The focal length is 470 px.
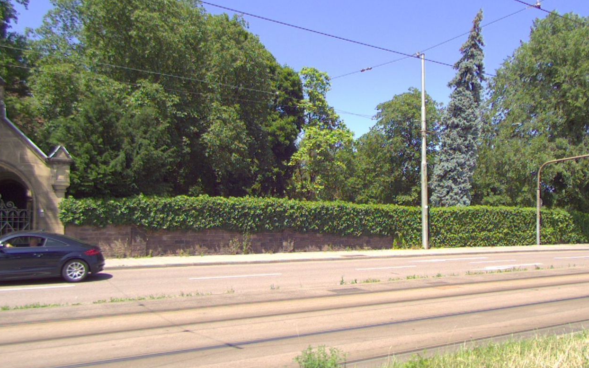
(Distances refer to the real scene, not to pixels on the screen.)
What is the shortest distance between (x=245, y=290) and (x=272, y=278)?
2402 millimetres

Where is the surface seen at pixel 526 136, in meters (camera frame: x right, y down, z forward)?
(18.47, -3.61, 37.12)

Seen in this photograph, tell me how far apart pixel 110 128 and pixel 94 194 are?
2.62 metres

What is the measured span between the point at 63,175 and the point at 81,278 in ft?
21.2

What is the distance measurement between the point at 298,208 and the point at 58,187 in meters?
10.3

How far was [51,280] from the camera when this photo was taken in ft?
39.1

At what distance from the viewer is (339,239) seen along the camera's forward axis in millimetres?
23788

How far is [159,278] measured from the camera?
1260cm

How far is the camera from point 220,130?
68.6 feet

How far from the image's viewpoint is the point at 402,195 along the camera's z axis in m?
36.9

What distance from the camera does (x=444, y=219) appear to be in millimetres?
27393

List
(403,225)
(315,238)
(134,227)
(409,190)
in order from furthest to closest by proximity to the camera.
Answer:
(409,190)
(403,225)
(315,238)
(134,227)

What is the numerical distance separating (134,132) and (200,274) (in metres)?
8.08

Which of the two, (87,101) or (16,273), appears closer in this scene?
(16,273)

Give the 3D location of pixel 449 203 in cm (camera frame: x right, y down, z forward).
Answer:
(995, 119, 2985)

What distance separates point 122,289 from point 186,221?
29.1ft

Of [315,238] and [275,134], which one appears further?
[275,134]

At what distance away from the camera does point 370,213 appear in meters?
24.5

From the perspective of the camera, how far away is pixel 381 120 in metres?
37.0

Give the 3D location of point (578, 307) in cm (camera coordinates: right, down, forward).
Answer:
(523, 219, 840)

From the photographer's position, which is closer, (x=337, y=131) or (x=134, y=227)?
(x=134, y=227)

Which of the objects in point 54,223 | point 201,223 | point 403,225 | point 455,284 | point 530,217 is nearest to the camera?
point 455,284

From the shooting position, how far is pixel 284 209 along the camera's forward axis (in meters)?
21.9
